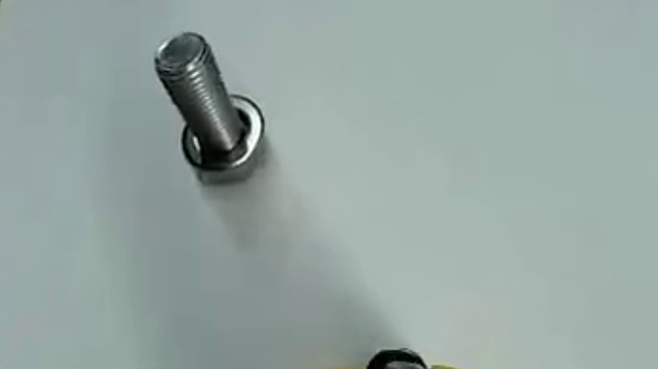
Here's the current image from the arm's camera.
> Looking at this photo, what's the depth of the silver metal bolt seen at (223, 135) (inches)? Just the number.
5.6
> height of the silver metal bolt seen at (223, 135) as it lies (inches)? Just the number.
2.6
